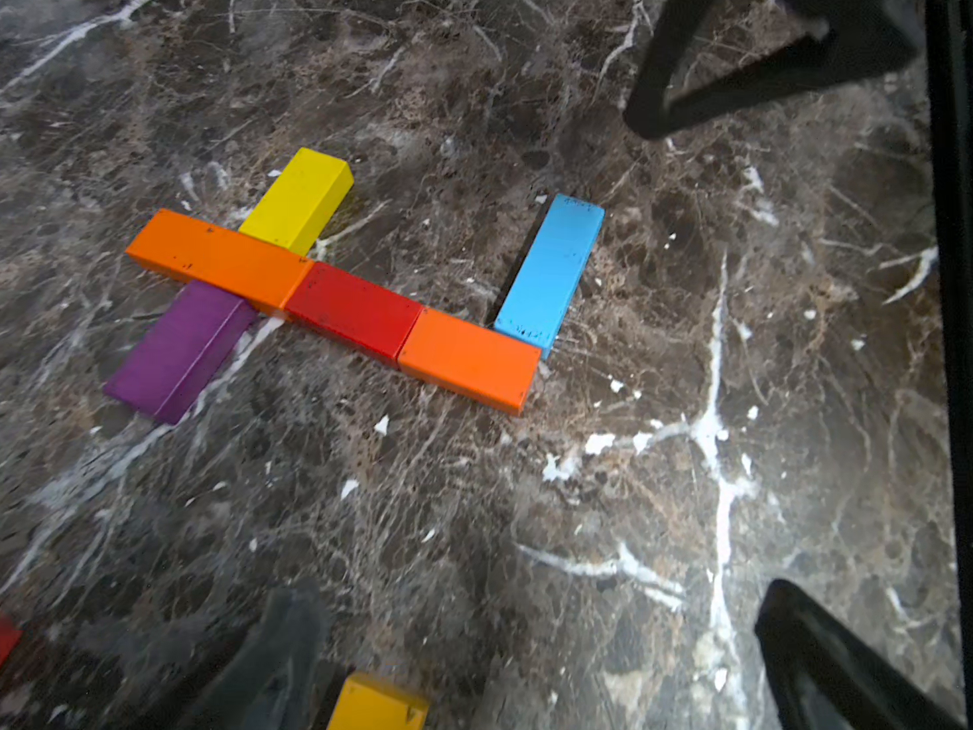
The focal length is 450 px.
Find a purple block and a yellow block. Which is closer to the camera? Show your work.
Purple block: at (164, 374), depth: about 19.5 cm
Yellow block: at (288, 219), depth: about 23.2 cm
Depths: 19.5 < 23.2
Answer: purple block
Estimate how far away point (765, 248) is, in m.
0.256
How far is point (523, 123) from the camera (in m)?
0.289
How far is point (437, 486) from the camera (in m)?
0.195
